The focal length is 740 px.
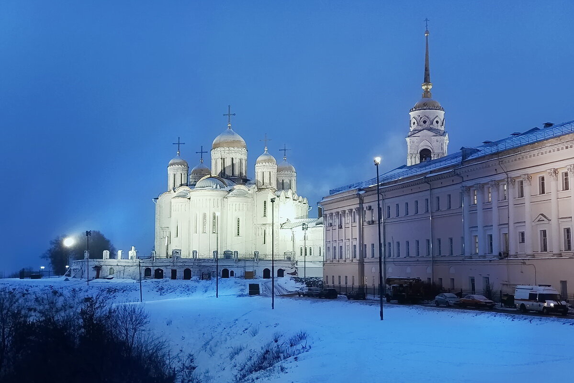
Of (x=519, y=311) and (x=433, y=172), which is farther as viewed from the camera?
(x=433, y=172)

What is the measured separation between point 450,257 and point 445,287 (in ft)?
7.99

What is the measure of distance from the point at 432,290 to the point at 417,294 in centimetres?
495

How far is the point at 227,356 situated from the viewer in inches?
1746

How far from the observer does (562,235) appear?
46531mm

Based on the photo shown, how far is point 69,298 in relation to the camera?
78.3 meters

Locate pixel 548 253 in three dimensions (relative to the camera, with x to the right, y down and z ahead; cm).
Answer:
(1677, 394, 4747)

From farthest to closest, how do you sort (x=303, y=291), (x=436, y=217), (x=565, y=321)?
(x=303, y=291) > (x=436, y=217) > (x=565, y=321)

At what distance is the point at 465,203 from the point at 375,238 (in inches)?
625

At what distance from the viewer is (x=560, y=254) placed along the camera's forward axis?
46250 mm

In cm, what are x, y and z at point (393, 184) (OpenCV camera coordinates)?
(980, -68, 6838)

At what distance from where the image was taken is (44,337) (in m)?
44.3

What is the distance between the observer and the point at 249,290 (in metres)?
76.6

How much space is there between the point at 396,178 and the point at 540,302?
1293 inches

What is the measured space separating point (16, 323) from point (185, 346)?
422 inches

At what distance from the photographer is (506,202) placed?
52094 mm

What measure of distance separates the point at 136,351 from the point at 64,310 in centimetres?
1780

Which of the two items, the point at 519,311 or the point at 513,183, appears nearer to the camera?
the point at 519,311

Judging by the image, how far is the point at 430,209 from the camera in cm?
6238

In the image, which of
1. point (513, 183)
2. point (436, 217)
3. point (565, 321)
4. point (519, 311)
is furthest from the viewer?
point (436, 217)

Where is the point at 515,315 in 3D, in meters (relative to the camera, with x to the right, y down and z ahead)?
(11.04, 5.97, 35.78)

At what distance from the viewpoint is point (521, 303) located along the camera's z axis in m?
39.9
